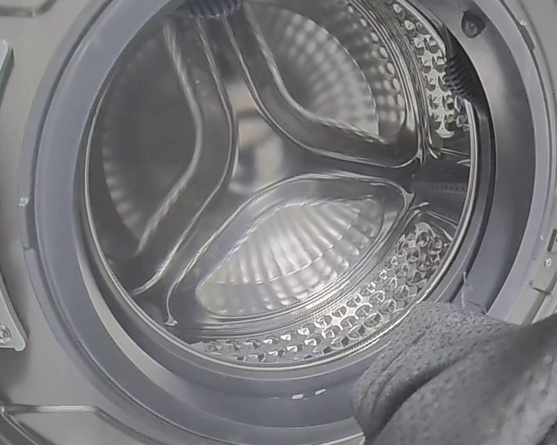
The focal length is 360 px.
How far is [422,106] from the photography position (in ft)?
1.63

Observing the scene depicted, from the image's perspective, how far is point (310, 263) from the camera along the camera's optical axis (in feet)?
1.73

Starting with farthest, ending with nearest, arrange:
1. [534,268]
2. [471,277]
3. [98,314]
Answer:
[471,277] > [534,268] > [98,314]

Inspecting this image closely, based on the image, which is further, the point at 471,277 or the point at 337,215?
the point at 337,215

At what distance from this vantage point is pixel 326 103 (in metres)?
0.47

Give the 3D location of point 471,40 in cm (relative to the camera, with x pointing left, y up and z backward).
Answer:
(-12.0, 12.5, -20.3)

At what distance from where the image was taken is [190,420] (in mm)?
199

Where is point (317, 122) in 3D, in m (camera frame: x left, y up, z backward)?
(-0.046, 0.129, -0.462)

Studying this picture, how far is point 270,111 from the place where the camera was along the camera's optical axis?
437mm

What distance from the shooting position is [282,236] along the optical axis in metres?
0.51

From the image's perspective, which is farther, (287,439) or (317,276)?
(317,276)

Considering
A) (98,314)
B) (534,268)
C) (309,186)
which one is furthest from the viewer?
(309,186)

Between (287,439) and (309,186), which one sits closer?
(287,439)

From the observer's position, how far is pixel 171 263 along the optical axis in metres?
0.47

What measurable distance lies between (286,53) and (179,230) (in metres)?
0.25

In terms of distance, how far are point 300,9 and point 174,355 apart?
0.41 metres

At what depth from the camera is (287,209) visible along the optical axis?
1.631 ft

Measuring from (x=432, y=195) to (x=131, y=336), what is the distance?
43.5cm

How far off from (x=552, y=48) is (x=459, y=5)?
0.290 feet

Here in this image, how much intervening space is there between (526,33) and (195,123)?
0.35 meters

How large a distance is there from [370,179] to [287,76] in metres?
0.19

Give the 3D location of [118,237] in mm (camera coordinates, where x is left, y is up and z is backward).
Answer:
(199, -17, -455)

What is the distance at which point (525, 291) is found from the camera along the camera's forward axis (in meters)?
0.26
